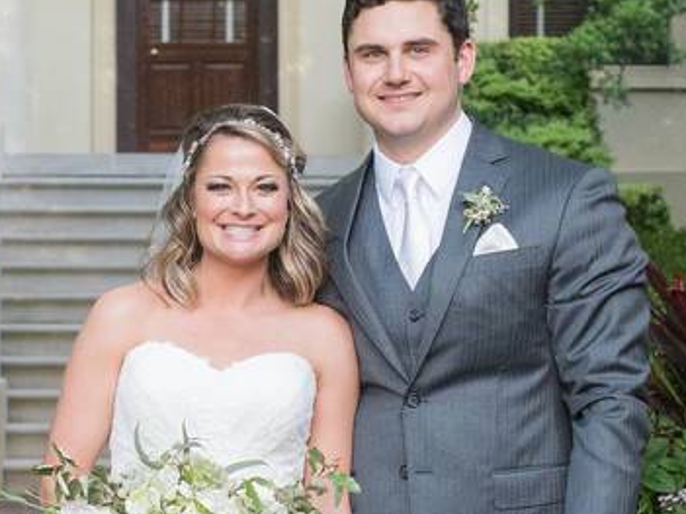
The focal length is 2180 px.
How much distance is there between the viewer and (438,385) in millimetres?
4010

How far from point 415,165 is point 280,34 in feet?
56.2

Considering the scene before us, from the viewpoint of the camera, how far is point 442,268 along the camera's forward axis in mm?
3996

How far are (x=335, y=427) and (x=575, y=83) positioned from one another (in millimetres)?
15828

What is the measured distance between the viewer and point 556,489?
3.99 m

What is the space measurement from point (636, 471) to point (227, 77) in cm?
1755

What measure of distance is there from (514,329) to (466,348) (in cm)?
10

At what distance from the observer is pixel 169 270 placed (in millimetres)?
4163

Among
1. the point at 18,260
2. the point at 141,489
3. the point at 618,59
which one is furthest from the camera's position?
the point at 618,59

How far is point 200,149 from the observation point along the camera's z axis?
4.11 meters

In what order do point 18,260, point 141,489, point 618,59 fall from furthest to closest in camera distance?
point 618,59
point 18,260
point 141,489

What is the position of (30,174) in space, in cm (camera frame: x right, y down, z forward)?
(-263, -69, 1845)

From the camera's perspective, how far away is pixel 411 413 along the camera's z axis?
158 inches

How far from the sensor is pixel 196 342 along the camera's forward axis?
413 cm

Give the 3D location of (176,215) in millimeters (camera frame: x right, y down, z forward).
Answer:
(-318, -78, 4187)

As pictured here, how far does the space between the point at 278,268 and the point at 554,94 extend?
1548cm

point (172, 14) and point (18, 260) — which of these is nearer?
point (18, 260)

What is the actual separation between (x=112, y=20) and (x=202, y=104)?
1.19 m

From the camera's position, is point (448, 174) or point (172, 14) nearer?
point (448, 174)

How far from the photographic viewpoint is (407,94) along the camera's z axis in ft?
13.2

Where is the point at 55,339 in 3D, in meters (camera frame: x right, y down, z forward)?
(-2.07, 0.59, 15.74)

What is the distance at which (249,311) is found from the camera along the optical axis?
414 cm
